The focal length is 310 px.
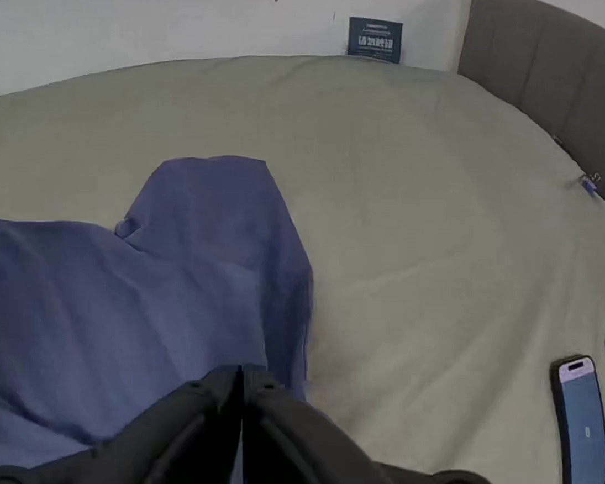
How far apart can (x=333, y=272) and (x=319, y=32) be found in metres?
0.829

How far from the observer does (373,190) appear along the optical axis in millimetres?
366

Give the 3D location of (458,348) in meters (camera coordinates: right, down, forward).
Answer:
(0.138, 0.091, 0.245)

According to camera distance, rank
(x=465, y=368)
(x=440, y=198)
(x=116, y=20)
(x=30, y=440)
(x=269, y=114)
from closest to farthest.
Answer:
(x=30, y=440), (x=465, y=368), (x=440, y=198), (x=269, y=114), (x=116, y=20)

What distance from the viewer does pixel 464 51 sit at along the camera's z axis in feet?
2.531

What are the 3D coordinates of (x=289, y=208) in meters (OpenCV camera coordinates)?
(-0.014, -0.036, 0.334)

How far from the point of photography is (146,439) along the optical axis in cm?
5.7

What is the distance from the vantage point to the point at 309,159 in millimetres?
398

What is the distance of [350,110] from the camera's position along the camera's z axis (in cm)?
51.4

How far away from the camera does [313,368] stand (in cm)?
22.7

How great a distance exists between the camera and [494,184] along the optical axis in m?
0.398

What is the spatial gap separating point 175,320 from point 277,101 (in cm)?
44.6

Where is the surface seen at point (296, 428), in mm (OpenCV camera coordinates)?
(0, 46, 69)

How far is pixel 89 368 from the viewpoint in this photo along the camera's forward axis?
0.176 meters

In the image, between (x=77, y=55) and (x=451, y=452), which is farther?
(x=77, y=55)

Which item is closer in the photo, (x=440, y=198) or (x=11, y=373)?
(x=11, y=373)

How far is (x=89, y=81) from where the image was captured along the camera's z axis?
648 millimetres

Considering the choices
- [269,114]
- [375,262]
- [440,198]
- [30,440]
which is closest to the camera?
[30,440]

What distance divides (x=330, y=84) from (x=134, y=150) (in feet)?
1.378

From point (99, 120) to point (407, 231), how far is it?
0.540 m

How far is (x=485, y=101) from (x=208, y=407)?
31.55 inches

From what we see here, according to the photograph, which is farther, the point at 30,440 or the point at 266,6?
the point at 266,6

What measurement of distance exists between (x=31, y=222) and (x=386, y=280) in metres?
0.365
